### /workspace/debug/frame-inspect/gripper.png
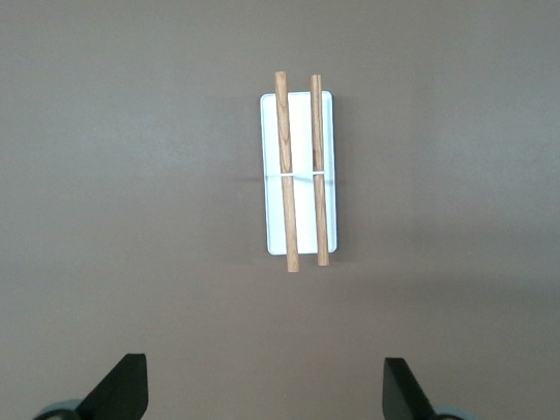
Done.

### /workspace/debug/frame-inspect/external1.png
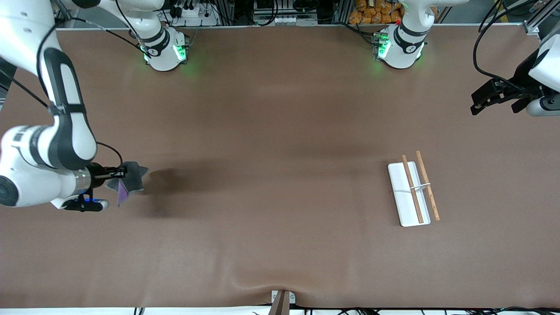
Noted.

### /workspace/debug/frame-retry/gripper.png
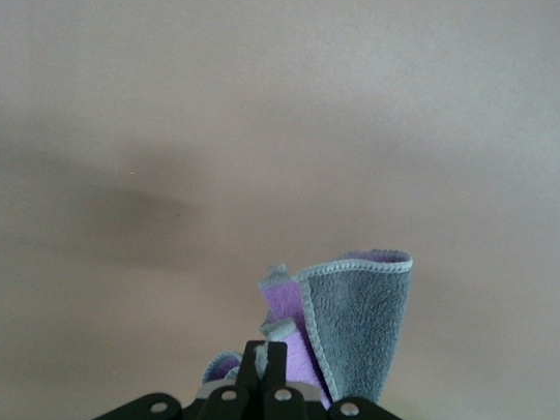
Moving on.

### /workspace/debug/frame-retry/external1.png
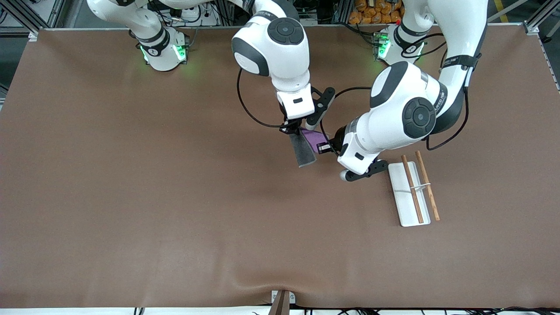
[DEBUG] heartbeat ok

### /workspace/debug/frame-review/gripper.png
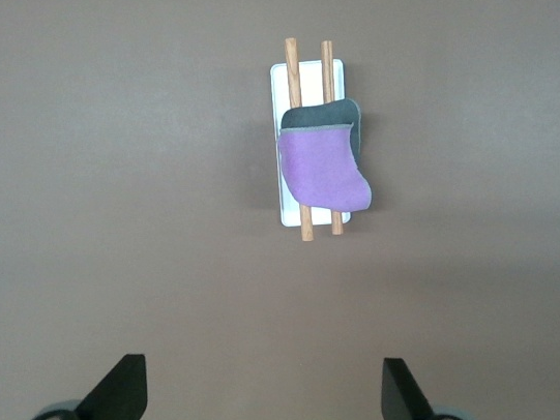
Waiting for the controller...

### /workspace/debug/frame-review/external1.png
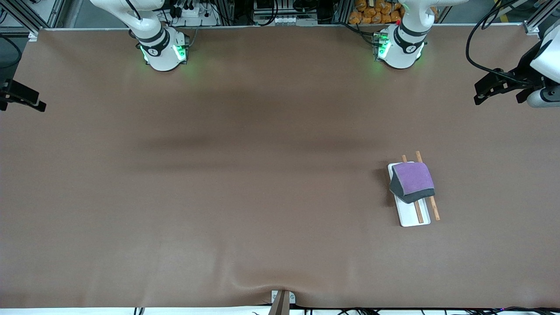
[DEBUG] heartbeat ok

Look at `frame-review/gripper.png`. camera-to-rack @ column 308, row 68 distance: 23.3 inches.
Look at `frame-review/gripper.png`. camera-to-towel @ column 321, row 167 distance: 19.4 inches.
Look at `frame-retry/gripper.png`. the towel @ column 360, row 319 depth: 6.2 inches.
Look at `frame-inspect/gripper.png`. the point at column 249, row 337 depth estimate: 25.0 inches.
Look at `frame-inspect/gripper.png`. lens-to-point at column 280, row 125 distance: 19.1 inches.
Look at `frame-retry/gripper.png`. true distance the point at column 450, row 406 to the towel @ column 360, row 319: 23.3 inches.
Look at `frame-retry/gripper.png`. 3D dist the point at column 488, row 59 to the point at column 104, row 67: 14.7 inches.
